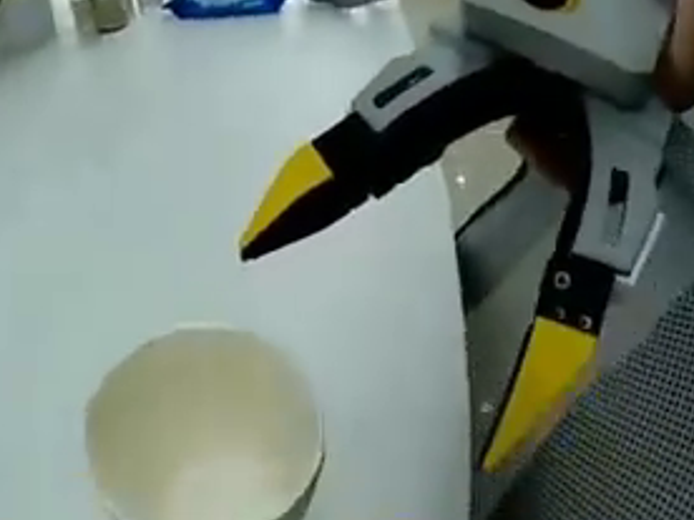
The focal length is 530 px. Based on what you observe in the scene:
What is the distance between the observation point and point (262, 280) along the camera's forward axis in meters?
0.35

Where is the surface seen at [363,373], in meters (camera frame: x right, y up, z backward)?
(0.011, -0.065, -0.307)

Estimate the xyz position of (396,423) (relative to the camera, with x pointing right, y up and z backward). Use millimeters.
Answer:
(30, -89, -286)

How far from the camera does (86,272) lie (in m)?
0.34

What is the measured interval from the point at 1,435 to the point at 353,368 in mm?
211

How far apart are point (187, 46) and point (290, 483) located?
2.012 feet

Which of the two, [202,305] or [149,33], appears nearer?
[202,305]

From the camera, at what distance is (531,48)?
17.5 centimetres

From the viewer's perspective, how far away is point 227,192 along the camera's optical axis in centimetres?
41.1

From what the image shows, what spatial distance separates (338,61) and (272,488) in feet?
1.79

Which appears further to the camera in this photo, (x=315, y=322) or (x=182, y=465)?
(x=315, y=322)

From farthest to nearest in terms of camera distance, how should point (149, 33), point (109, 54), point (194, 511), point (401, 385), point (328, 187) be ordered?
point (149, 33), point (109, 54), point (401, 385), point (328, 187), point (194, 511)

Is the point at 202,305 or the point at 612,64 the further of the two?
the point at 202,305

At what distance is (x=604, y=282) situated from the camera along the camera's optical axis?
0.16m

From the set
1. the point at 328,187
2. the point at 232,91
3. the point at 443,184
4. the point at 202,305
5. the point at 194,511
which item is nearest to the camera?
the point at 194,511

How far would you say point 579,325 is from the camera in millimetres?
156

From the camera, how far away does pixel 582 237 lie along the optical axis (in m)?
0.16

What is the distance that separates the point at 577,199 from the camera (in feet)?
0.55

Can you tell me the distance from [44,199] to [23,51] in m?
0.41

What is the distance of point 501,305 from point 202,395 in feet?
0.84

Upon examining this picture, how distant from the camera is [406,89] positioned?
19.8 centimetres

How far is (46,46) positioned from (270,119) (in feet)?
1.39

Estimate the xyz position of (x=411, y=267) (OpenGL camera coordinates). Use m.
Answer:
(0.045, -0.005, -0.371)
